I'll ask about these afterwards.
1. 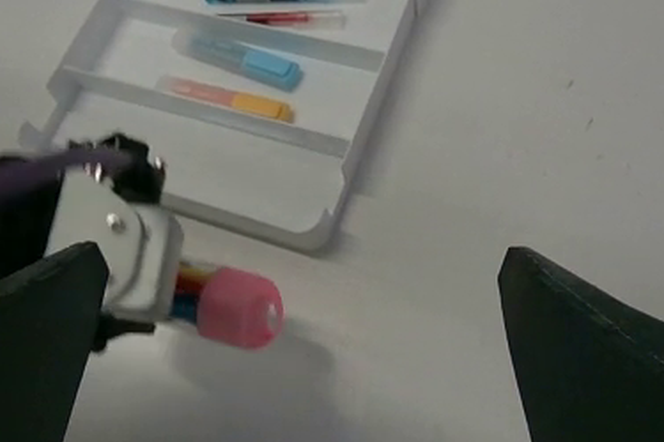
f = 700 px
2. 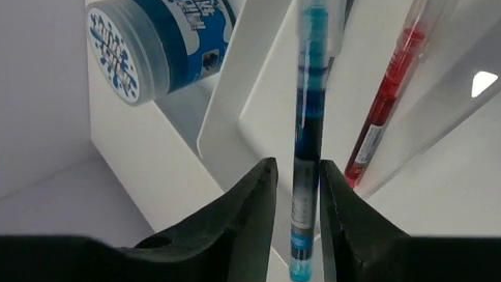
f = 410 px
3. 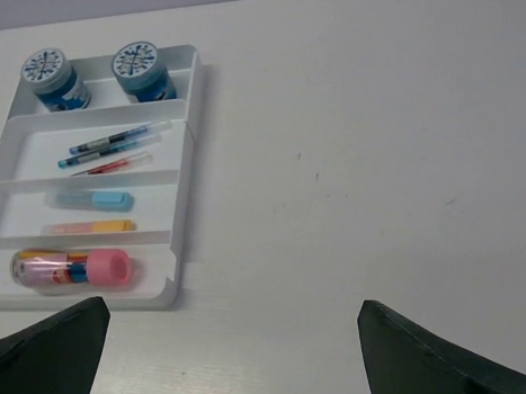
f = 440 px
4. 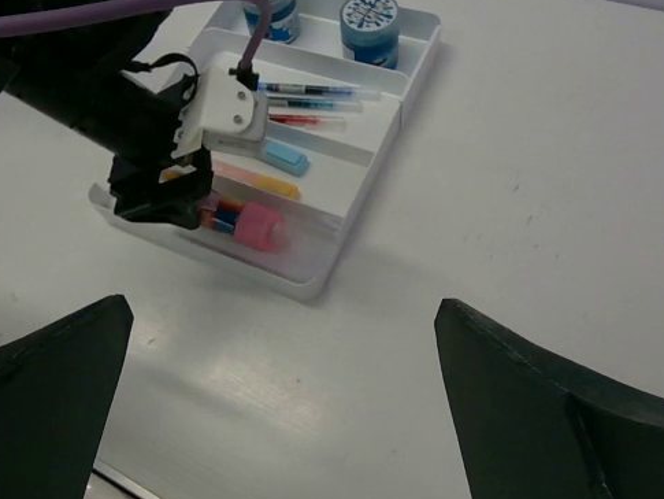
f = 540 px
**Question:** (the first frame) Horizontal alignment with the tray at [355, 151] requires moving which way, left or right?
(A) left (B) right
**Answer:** (B)

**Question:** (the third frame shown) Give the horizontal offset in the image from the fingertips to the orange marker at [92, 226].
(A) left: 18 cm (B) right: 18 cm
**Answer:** (A)

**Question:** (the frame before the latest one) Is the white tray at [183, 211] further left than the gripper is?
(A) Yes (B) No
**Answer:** (A)

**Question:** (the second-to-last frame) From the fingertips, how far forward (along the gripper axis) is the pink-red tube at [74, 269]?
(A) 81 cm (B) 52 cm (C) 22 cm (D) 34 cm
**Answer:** (C)

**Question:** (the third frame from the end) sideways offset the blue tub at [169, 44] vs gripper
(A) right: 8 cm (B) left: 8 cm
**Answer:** (B)

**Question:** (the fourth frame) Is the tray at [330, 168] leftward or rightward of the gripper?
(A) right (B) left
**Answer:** (A)

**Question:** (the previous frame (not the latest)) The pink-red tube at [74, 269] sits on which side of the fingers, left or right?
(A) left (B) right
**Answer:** (A)

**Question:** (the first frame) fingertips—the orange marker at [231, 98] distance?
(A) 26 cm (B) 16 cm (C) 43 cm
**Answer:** (C)

